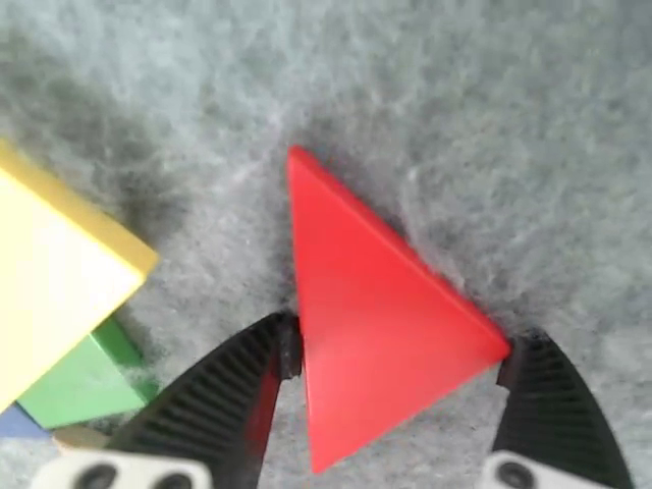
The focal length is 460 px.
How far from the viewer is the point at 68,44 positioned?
8.6 centimetres

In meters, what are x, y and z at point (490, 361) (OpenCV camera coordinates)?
(0.037, 0.028, 0.110)

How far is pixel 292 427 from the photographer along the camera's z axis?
136 millimetres

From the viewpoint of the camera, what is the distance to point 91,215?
0.091 m

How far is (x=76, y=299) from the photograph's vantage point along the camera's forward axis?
0.096 m

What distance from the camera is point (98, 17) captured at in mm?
84

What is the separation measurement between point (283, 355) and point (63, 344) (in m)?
0.049

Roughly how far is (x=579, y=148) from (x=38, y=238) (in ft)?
0.352

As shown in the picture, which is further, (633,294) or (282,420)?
(282,420)

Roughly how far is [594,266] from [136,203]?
0.104m

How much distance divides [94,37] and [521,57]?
7.9 centimetres

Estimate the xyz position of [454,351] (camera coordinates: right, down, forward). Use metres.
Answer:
(0.028, 0.025, 0.109)

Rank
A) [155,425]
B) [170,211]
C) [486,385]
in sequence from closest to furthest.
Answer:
[155,425], [170,211], [486,385]

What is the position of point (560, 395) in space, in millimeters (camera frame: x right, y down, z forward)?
(44, 30, 91)

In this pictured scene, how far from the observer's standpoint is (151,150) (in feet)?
0.313

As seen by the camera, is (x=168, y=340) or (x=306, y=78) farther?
(x=168, y=340)

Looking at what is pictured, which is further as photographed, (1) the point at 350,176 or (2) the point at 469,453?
(2) the point at 469,453

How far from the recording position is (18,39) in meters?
0.086

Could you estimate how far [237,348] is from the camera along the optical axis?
102 mm

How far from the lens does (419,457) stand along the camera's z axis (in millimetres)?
141

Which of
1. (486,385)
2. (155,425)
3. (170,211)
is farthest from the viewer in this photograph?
(486,385)

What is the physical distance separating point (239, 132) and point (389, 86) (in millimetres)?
31

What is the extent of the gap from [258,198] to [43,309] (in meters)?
0.051
